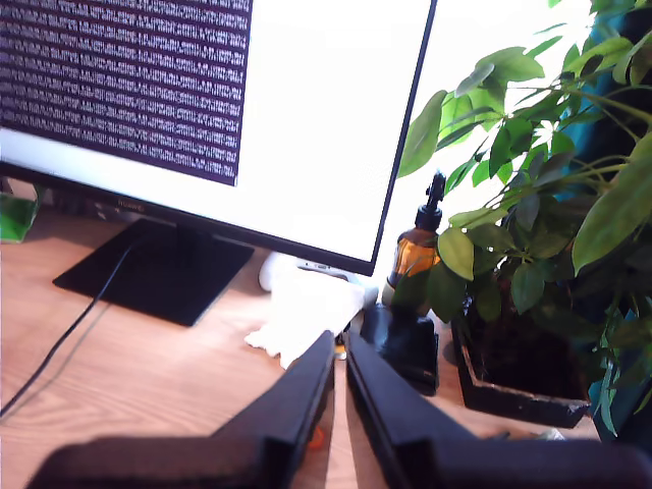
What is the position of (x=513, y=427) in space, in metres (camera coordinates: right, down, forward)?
(0.187, 0.188, 0.478)

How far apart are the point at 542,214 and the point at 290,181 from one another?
0.754 feet

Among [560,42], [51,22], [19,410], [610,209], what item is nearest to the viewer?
[610,209]

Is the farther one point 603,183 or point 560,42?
point 560,42

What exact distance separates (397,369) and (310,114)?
0.913ft

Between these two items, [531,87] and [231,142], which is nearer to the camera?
[531,87]

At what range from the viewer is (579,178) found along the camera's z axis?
0.385m

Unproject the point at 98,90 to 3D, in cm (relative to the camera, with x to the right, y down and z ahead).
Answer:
(-23.5, -15.6, 47.0)

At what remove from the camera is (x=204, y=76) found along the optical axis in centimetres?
43.8

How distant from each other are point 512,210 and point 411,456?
1.279ft

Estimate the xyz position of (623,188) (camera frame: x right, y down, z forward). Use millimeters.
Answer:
(144, -27, 230)

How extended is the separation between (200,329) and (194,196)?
0.507 feet

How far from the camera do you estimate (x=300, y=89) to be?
0.420 metres

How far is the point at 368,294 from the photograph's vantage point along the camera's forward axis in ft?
1.922

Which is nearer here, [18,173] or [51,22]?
[51,22]

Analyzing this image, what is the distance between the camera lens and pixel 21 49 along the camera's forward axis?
0.476m

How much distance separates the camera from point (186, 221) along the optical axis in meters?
0.504

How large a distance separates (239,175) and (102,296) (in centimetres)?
23.4

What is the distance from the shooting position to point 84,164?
0.509 metres

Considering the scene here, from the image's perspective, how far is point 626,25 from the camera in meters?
0.454

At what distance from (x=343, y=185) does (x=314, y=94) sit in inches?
3.47

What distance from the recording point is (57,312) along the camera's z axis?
521 mm

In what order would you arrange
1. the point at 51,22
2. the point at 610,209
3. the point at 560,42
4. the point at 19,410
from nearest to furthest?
the point at 610,209 < the point at 19,410 < the point at 51,22 < the point at 560,42
